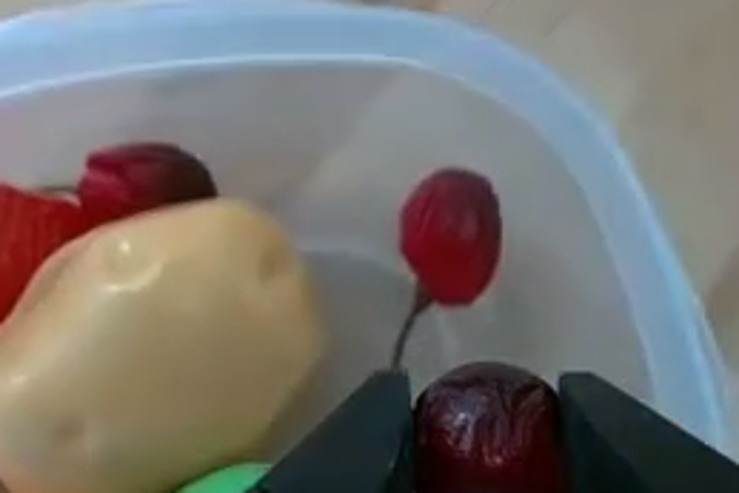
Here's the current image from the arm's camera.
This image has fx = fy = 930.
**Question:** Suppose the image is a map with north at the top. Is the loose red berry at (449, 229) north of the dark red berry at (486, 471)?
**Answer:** Yes.

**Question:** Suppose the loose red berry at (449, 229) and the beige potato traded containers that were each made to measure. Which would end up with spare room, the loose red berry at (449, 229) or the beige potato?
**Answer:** The loose red berry.

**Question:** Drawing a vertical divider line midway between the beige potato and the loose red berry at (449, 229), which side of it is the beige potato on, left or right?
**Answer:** Left.

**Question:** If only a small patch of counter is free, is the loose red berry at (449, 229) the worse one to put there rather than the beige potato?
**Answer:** No.

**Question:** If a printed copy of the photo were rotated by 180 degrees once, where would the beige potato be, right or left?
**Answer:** Right.

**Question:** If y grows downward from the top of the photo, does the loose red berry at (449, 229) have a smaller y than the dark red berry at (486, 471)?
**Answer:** Yes.

